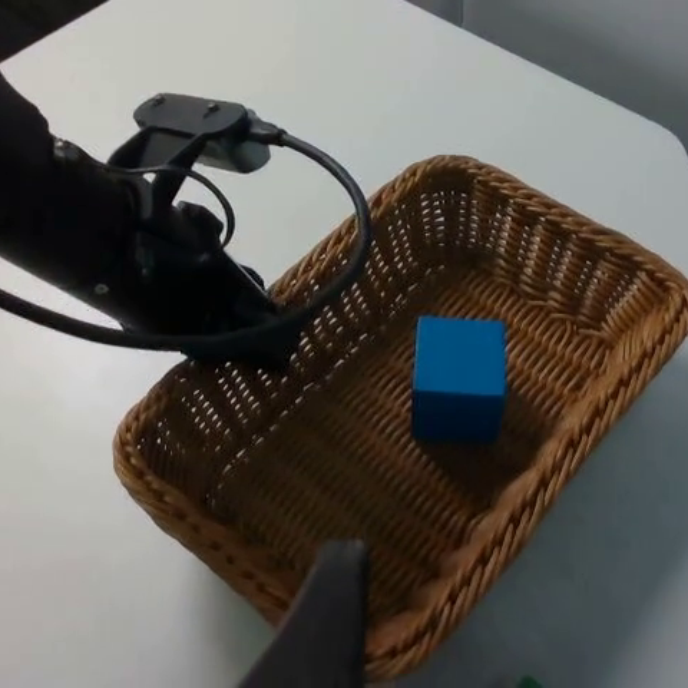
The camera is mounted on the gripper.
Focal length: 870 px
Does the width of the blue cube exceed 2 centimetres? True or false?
True
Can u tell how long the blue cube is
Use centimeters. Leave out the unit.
7.0
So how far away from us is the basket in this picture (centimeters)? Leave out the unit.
50.8
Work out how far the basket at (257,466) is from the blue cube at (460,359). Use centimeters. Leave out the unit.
13.4
